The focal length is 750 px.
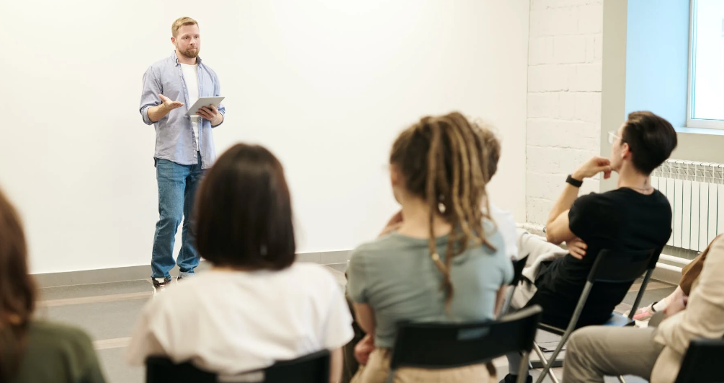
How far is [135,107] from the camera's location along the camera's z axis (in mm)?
4758

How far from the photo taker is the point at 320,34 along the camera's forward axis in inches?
206

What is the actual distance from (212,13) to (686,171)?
3.16 metres

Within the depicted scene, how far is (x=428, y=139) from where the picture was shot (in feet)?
5.67

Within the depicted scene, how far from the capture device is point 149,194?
4.88m

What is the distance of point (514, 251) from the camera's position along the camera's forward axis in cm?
230

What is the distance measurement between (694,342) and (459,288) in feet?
1.63

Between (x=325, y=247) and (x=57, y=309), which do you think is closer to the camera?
(x=57, y=309)

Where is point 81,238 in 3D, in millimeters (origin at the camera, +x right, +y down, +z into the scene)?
(-1774, 296, 4758)

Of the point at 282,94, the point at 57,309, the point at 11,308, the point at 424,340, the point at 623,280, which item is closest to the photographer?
the point at 11,308

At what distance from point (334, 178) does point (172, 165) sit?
4.75 ft

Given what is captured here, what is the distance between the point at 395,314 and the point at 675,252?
3713 mm

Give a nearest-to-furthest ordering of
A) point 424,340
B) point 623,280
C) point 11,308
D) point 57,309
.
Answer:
1. point 11,308
2. point 424,340
3. point 623,280
4. point 57,309

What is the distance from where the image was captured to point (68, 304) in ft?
14.3

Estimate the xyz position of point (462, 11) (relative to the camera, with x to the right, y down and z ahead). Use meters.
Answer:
(0.76, -1.36, 5.71)

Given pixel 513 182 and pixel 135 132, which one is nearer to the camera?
pixel 135 132

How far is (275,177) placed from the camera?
59.0 inches

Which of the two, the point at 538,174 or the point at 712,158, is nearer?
the point at 712,158

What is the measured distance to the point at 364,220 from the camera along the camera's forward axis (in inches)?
219

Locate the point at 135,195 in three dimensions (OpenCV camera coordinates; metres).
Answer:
(-1.46, 0.03, 4.85)

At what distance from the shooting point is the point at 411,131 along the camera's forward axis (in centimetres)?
176

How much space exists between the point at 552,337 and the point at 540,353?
1098 mm

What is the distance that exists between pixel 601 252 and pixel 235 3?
3375 millimetres
